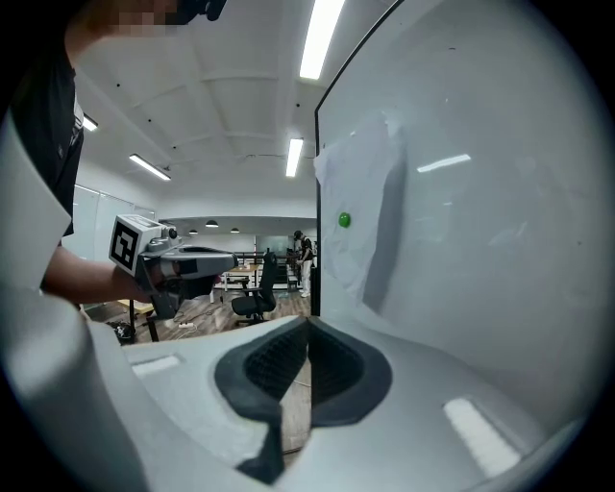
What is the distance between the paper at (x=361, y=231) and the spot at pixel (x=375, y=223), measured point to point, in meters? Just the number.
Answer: 0.037
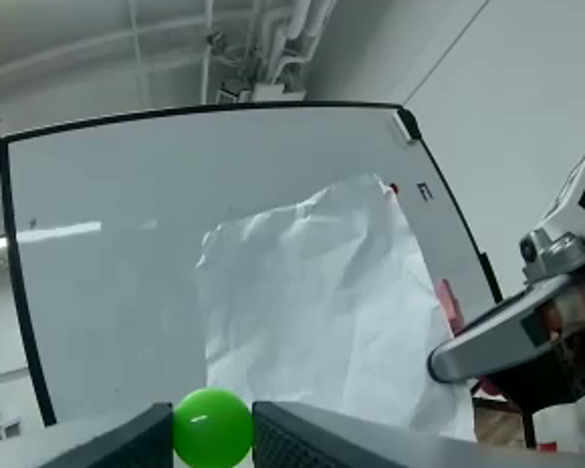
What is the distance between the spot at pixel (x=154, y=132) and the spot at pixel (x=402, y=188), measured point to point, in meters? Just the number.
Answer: 0.714
